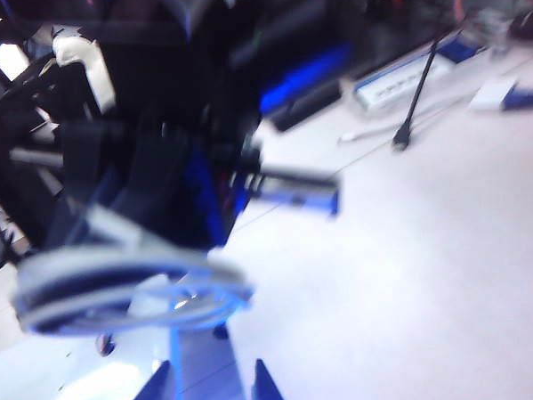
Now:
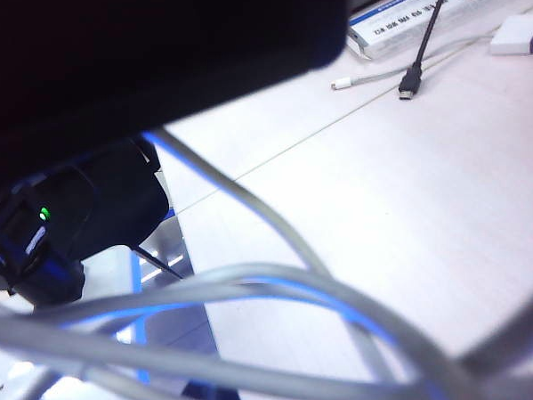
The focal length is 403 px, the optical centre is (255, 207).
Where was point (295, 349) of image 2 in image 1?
[297, 353]
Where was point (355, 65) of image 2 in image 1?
[358, 122]
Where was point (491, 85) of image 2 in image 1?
[469, 137]
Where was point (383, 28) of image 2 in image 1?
[384, 90]
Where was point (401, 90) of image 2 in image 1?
[395, 142]
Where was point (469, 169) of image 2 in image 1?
[445, 208]
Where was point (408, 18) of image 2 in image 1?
[405, 81]
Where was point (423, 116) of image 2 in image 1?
[412, 164]
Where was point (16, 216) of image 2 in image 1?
moved
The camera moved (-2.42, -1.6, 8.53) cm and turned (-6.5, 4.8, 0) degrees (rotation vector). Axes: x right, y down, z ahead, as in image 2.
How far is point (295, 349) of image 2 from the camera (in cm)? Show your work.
Match in image 1: (297, 353)
Lens distortion: small
With the camera's turn undone = (297, 353) rotated by (6.5, -4.8, 0) degrees = (262, 303)
Shift in y = 303 − 349 = -46 px
Pixels from centre = 303 − 207 = 96 px
Depth = (focal length × move down − pixels from centre × move ahead) / shift = (403 × (-1.6) − 96 × 8.53) / (-46) = (-644.8 − 818.88) / (-46) = -1463.68 / (-46) = 31.8 cm
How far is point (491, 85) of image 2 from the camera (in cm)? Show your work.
Match in image 1: (469, 137)
Lens distortion: small
With the camera's turn undone = (469, 137) rotated by (6.5, -4.8, 0) degrees = (432, 93)
Shift in x = 432 − 491 = -59 px
Pixels from centre = 432 − 255 = 177 px
Depth = (focal length × move right − pixels from centre × move ahead) / shift = (403 × (-2.42) − 177 × 8.53) / (-59) = (-975.26 − 1509.81) / (-59) = -2485.07 / (-59) = 42.1 cm
